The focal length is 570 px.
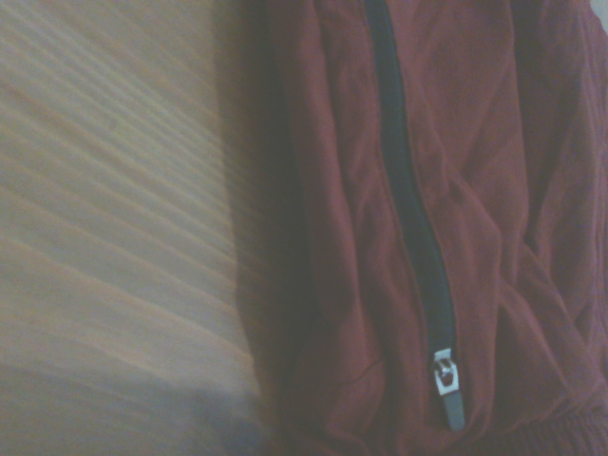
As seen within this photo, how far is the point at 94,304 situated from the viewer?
0.333ft

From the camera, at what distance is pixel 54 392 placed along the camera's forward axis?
0.095 meters

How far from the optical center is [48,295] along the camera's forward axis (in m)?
0.095

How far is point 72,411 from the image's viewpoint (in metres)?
0.097

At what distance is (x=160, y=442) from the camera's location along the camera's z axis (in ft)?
0.360

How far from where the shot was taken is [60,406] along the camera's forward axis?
0.096 metres

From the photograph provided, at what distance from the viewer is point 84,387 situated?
9.9cm
